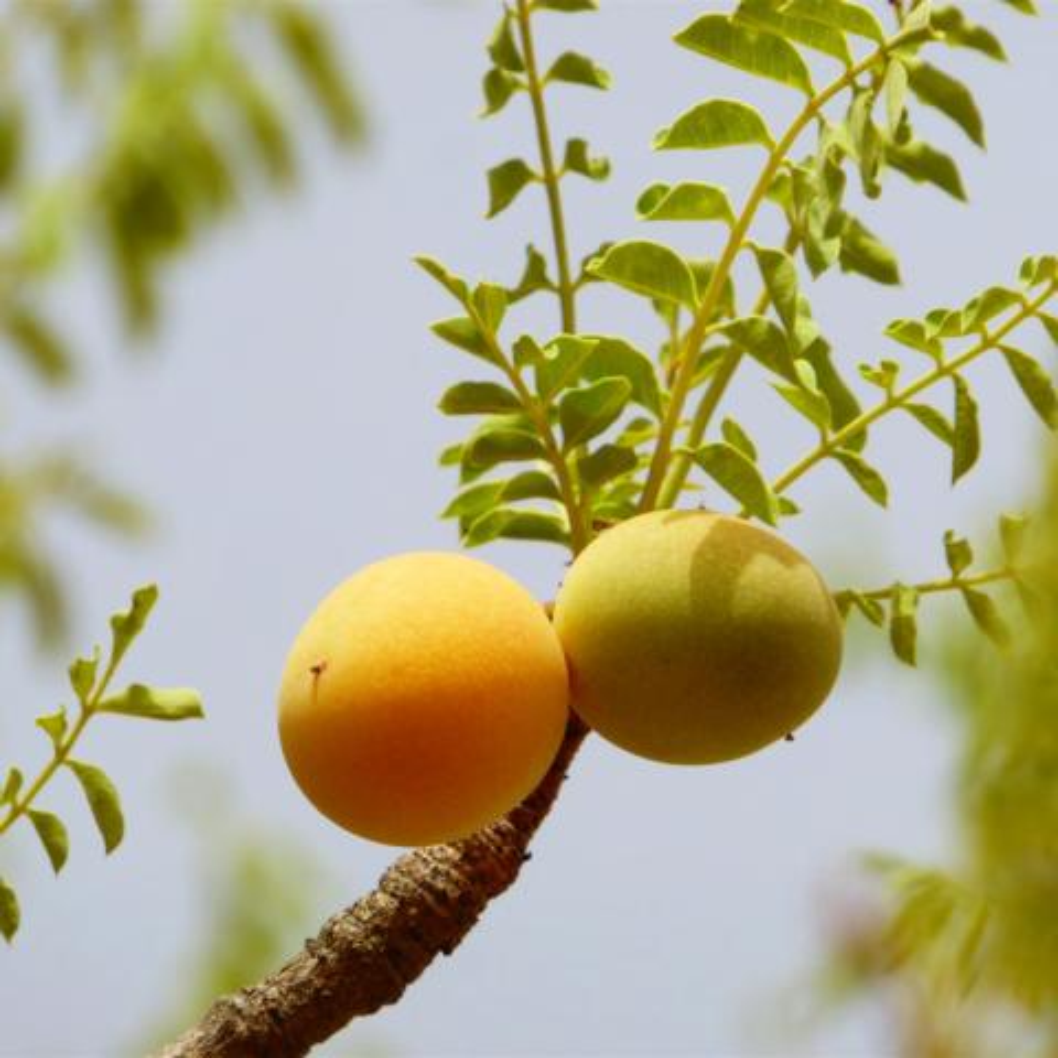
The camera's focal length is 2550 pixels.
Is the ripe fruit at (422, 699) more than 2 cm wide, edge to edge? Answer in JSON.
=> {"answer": true}
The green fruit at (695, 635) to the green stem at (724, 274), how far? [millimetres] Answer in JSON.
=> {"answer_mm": 48}
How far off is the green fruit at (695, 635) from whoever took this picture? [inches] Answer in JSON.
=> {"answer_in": 12.3}
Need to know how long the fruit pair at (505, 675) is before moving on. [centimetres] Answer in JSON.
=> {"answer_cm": 7.0}
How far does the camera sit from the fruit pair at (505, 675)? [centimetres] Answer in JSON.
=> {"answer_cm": 31.3}
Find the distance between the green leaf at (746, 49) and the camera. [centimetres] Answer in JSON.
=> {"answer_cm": 32.5}
